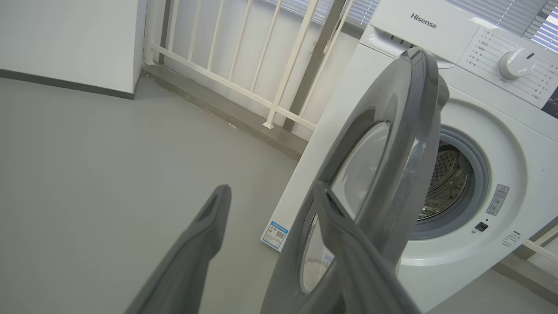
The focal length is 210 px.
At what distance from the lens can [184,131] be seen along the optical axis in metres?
1.13

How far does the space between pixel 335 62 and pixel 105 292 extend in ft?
4.31

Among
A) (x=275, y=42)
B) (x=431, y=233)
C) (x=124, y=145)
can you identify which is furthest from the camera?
(x=275, y=42)

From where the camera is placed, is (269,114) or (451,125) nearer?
(451,125)

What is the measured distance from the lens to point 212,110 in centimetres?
135.7

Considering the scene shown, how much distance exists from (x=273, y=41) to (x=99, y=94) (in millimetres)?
973

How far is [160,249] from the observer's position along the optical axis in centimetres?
59.7

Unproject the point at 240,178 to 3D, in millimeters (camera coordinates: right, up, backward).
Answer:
(-178, -126, -999)

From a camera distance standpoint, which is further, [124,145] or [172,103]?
[172,103]

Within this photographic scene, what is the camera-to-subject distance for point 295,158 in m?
1.32

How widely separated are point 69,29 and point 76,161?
2.134 ft

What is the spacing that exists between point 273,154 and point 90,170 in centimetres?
85.7

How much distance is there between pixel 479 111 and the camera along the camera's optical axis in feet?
1.36

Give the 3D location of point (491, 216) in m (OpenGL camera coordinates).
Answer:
(0.505, -0.153, -0.477)

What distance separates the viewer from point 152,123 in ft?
3.54

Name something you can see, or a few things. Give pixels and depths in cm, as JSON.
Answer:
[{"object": "wall", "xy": [65, 39], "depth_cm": 90.3}, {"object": "white railing", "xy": [238, 89], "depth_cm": 129.6}]

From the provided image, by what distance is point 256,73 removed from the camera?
1.24 metres

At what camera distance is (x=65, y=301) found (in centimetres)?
42.2
